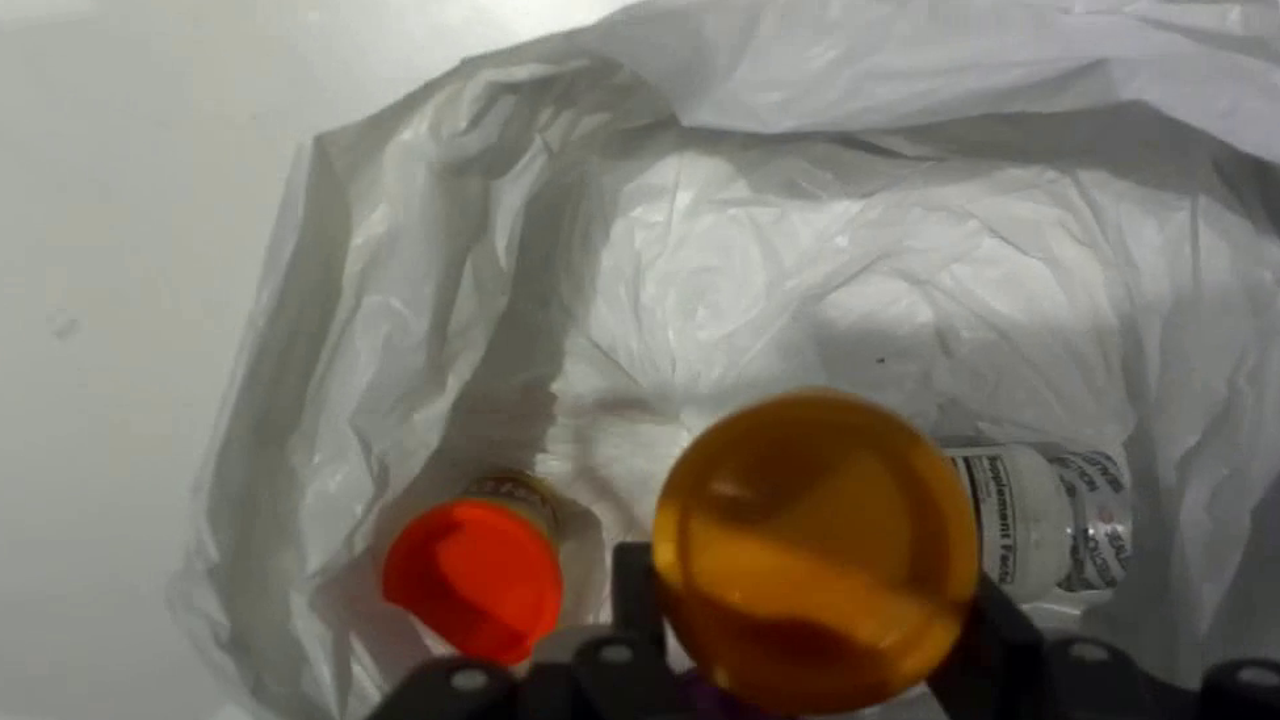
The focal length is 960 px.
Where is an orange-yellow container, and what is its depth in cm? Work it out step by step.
Pixel: (814, 520)
Edge pixels: (779, 397), (854, 709)
Size in pixels = √((854 - 779)² + (709 - 397)²) = 321 px
Real size ≈ 5.1 cm
Depth = focal length × real size / size in pixels = 960 × 5.1 / 321 = 15.3 cm
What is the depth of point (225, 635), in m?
0.20
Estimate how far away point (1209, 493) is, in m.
0.28
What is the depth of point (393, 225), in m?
0.20
